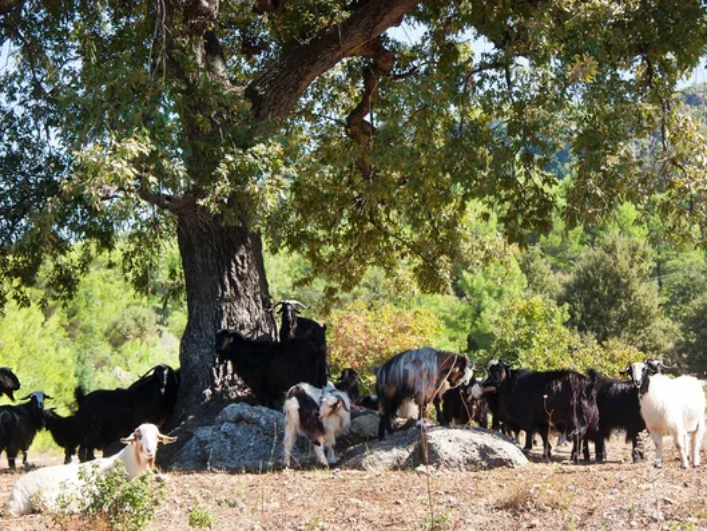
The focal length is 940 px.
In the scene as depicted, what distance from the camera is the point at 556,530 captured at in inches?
295

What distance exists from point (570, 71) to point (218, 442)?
6.48 meters

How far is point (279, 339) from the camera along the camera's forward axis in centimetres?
1399

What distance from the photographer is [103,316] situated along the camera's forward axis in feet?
145

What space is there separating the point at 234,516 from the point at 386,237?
9936mm

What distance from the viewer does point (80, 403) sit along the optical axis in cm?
1356

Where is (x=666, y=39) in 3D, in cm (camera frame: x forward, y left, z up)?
(1277, -425, 307)

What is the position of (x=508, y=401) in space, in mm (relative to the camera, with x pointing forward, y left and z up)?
(12727, -2094, -1841)

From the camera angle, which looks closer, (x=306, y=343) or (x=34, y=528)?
(x=34, y=528)

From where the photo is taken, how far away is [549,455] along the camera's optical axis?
477 inches

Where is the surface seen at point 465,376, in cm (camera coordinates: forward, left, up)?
(1263, -150, -149)

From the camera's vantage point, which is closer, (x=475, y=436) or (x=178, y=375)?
(x=475, y=436)

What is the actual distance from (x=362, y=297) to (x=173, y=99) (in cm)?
3392

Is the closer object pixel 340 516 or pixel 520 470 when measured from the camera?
pixel 340 516

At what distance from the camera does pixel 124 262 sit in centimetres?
1534

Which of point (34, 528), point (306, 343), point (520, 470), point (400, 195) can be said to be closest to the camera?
point (34, 528)

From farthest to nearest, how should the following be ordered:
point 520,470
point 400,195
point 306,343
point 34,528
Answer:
point 400,195 > point 306,343 > point 520,470 > point 34,528

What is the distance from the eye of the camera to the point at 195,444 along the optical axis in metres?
11.5

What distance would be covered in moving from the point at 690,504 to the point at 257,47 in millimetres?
11877

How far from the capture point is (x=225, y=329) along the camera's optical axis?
12.9 m

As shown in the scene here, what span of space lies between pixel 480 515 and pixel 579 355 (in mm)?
18508

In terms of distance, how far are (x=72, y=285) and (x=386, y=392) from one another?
667 cm

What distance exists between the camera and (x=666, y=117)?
48.7 ft
